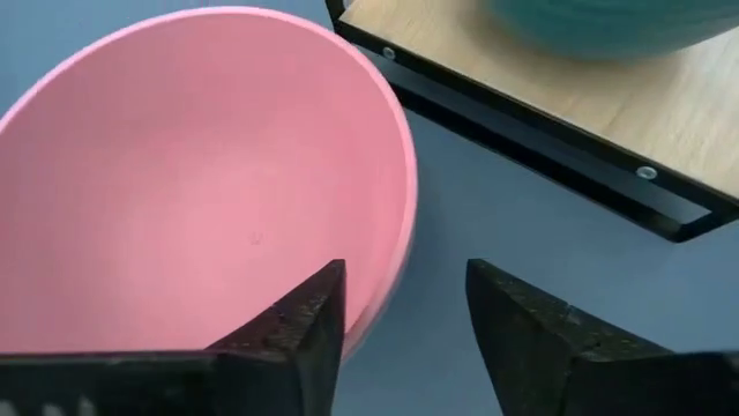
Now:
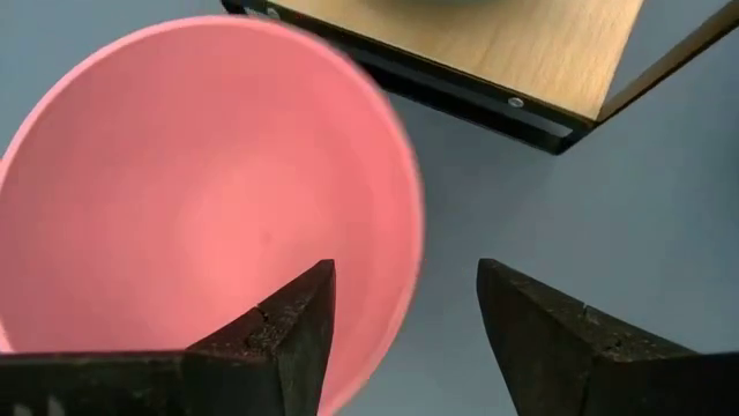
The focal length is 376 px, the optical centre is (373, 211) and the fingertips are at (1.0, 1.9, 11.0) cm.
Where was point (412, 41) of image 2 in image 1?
[536, 94]
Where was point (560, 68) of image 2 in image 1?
[704, 143]
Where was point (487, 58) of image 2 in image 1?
[618, 122]
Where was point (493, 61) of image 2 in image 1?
[625, 126]
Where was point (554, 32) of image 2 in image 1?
[697, 105]
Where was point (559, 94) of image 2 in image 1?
[702, 169]
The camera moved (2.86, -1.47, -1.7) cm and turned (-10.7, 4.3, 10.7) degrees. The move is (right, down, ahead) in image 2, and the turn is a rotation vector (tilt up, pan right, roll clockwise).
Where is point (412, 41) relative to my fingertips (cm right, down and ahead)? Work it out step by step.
Same point in image 1: (536, 94)
Lens distortion: small
Without the rotation = (536, 94) rotated by (10.7, -4.3, -10.7) degrees = (484, -12)
Disparity in x = 484 - 412 = 72 px
Pixels from centre = 484 - 373 = 111 px
Depth = (focal length × move right - pixels from centre × move ahead) / disparity = (376 × 2.86 - 111 × (-1.7)) / 72 = (1075.36 - (-188.7)) / 72 = 1264.06 / 72 = 17.6 cm
Right of the camera ≈ 1.9 cm
Down from the camera ≈ -8.1 cm
From the fingertips = (right, down, depth) - fingertips = (1.9, -8.1, 17.6) - (1.0, 1.9, 11.0) = (0.9, -10.0, 6.6) cm
Is that point where the fingertips would close? no
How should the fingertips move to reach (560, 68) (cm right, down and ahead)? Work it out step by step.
Same point in image 1: (704, 143)
Lens distortion: small
Without the rotation = (704, 143) rotated by (10.7, -4.3, -10.7) degrees = (652, 14)
Disparity in x = 652 - 560 = 92 px
Pixels from centre = 652 - 373 = 279 px
Depth = (focal length × move right - pixels from centre × move ahead) / disparity = (376 × 2.86 - 279 × (-1.7)) / 92 = (1075.36 - (-474.3)) / 92 = 1549.66 / 92 = 16.8 cm
Right of the camera ≈ 8.5 cm
Down from the camera ≈ -6.5 cm
From the fingertips = (right, down, depth) - fingertips = (8.5, -6.5, 16.8) - (1.0, 1.9, 11.0) = (7.5, -8.4, 5.8) cm
Is that point where the fingertips would close? no
